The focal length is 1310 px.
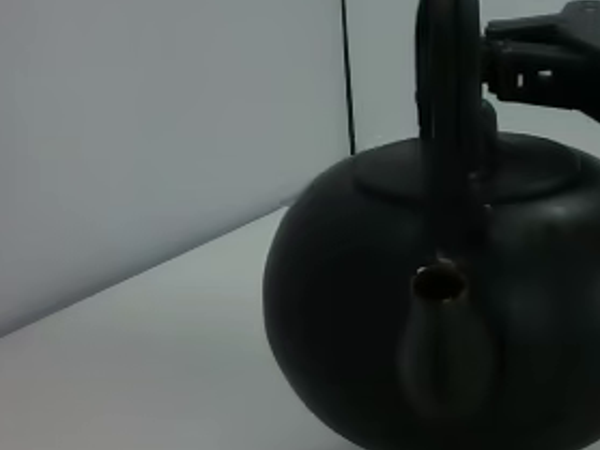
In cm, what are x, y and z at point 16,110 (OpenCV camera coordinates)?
(-14.6, -5.9, 67.1)

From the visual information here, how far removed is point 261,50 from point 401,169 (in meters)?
0.49

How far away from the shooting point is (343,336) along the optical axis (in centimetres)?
37.7

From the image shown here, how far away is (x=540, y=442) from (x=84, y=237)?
1.322 feet

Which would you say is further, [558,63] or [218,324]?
[218,324]

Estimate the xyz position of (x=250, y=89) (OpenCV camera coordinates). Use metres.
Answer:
(-0.033, -0.089, 0.856)

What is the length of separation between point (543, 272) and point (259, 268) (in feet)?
1.31

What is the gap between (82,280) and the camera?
72.8 centimetres

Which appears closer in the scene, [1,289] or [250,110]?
[1,289]

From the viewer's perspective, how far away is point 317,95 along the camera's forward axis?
0.93 m

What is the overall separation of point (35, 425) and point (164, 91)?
282 mm

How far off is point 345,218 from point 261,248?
41.3 centimetres

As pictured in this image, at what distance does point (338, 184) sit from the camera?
15.71 inches

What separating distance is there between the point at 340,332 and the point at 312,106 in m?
0.56

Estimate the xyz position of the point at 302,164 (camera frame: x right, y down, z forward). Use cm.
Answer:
(0.2, -4.3, 92.2)

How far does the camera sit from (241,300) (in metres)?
0.70

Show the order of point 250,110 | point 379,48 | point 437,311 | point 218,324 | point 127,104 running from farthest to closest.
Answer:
point 379,48, point 250,110, point 127,104, point 218,324, point 437,311

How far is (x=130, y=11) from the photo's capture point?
2.434 ft

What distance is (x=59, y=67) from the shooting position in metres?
0.70

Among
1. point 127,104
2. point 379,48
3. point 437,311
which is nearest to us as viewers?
point 437,311

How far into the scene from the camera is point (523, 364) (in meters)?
0.36

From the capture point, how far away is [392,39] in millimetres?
945
